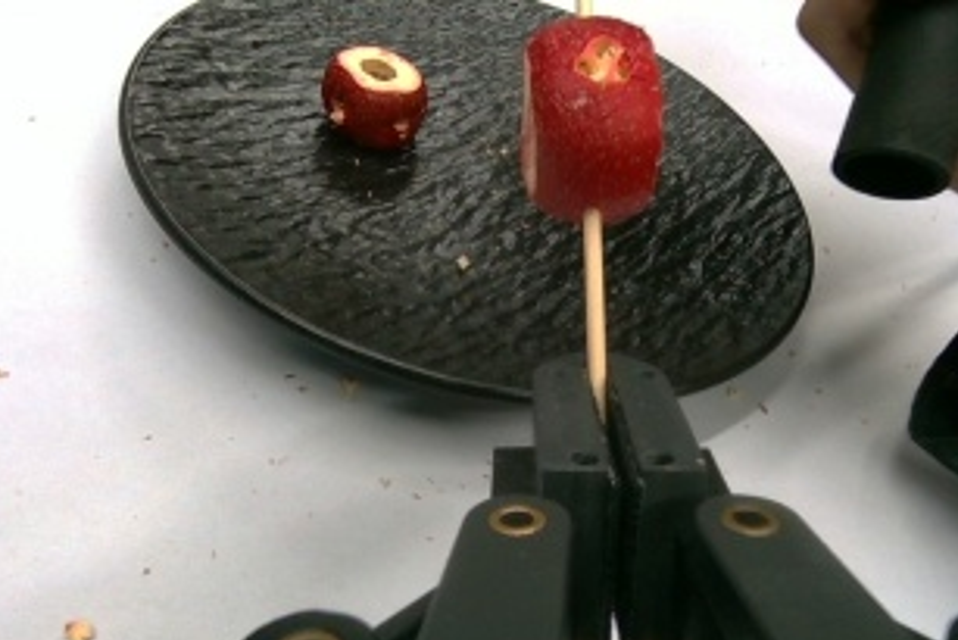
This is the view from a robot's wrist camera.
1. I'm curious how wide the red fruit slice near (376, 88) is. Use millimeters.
Roughly 30 mm
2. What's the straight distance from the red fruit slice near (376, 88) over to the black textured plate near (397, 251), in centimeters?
Roughly 5.3 cm
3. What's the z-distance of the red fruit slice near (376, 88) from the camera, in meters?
Roughly 0.196 m
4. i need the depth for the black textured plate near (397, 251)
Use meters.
Roughly 0.181 m
